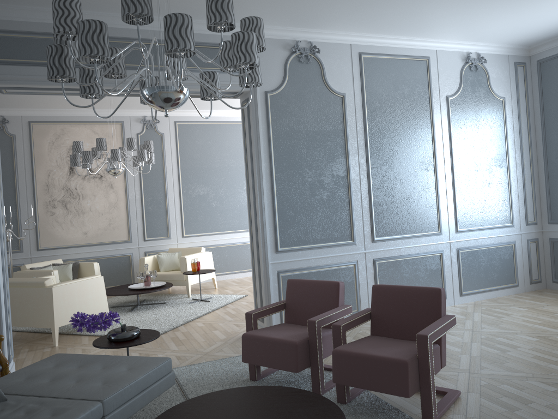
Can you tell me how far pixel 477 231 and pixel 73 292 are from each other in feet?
13.7

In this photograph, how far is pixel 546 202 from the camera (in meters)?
5.44

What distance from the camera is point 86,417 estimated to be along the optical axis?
6.63 ft

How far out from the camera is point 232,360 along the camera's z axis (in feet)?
12.1

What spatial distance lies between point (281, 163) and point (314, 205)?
0.49 meters

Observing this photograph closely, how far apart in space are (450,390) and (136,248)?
18.2 feet

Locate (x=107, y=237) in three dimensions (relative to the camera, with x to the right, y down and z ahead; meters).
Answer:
(-2.55, 0.54, 7.20)

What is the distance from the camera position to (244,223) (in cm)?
800

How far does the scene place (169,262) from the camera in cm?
691

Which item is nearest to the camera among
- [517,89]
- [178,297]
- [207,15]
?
[207,15]

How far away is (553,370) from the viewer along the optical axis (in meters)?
3.08

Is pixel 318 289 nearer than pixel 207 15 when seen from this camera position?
No

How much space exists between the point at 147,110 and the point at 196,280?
2.74 meters

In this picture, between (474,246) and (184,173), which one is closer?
(474,246)

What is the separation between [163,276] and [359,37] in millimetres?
3995

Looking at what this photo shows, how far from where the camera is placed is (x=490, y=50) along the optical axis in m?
5.30

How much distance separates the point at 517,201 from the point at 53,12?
5.04 meters

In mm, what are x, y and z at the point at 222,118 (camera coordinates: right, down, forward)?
(-933, -1349, 7918)

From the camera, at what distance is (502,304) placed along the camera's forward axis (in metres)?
4.90

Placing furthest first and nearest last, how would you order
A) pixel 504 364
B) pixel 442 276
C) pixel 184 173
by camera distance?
1. pixel 184 173
2. pixel 442 276
3. pixel 504 364

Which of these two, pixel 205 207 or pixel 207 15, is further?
pixel 205 207

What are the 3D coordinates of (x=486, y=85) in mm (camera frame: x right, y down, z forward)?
(2269, -1261, 5275)

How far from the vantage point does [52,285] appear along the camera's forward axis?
458cm
